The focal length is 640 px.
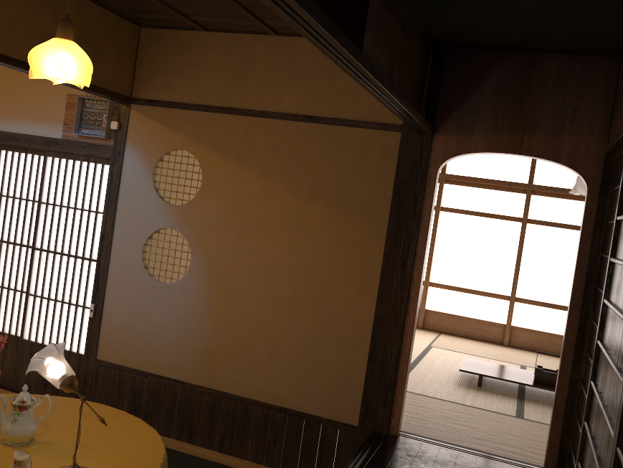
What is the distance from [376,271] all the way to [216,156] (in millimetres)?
1463

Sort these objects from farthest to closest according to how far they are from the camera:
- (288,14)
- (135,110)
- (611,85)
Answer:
(135,110), (611,85), (288,14)

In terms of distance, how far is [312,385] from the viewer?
443 centimetres

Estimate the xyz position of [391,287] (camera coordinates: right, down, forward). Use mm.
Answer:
(536, 356, 4236)

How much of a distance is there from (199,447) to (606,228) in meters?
3.17

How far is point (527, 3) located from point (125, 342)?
3.67 m

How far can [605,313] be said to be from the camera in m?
2.92

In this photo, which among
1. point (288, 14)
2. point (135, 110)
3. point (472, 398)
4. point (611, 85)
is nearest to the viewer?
point (288, 14)

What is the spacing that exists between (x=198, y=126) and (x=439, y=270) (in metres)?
8.40

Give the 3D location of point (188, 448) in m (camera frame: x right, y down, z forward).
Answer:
(-0.89, 1.55, 4.66)

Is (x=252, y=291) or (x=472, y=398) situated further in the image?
(x=472, y=398)

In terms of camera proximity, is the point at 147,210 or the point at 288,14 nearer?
the point at 288,14

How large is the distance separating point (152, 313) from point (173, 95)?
65.2 inches

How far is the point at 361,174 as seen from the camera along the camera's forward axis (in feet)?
14.1

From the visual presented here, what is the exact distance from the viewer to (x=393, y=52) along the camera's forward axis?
3250 millimetres

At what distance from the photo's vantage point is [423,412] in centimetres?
483

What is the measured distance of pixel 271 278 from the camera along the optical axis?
4531 millimetres

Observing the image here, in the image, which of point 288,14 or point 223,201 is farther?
point 223,201

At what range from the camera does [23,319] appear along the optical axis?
5.28m

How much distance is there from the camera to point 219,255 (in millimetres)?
4668

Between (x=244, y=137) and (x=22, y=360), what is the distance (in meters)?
2.65

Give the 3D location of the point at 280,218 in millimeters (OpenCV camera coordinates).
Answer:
(-218, -110, 4509)

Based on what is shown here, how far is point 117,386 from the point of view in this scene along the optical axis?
495 centimetres
